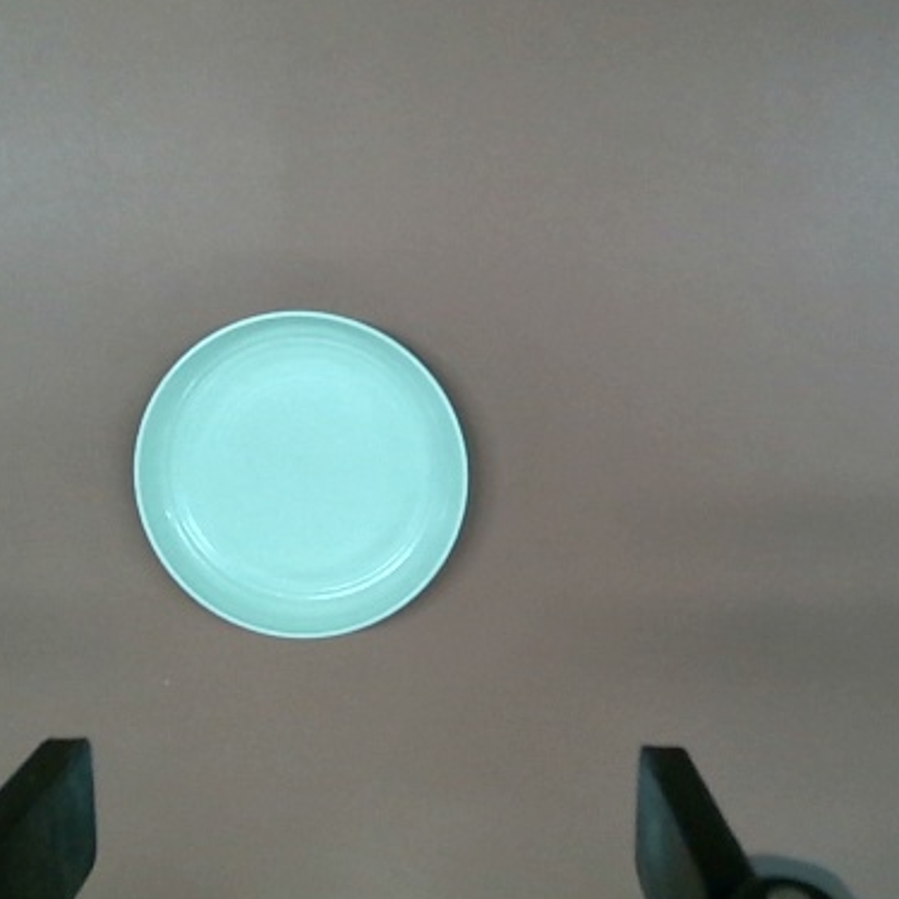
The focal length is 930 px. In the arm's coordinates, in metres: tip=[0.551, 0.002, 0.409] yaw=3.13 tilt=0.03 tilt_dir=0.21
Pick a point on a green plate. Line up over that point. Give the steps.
Green plate: at (298, 442)
Where the gripper would land: (429, 445)
Gap right in the picture ≈ -0.081 m
Gap up in the picture ≈ 0.002 m
Picture right, in the arm's axes = (cos(yaw), sin(yaw)) = (cos(3.13), sin(3.13)) = (-1.000, 0.012)
Picture up, in the arm's axes = (-sin(yaw), cos(yaw)) = (-0.012, -1.000)
Move = gap right · picture right + gap up · picture up = -0.081 · (-1.000, 0.012) + 0.002 · (-0.012, -1.000) = (0.081, -0.003) m
New position = tip + move = (0.551, 0.002) + (0.081, -0.003) = (0.632, -0.001) m
Length of the move = √(0.081² + (-0.003)²) = 0.081 m
Already lined up (within 0.02 m)? 0.081 ≥ 0.02, so no
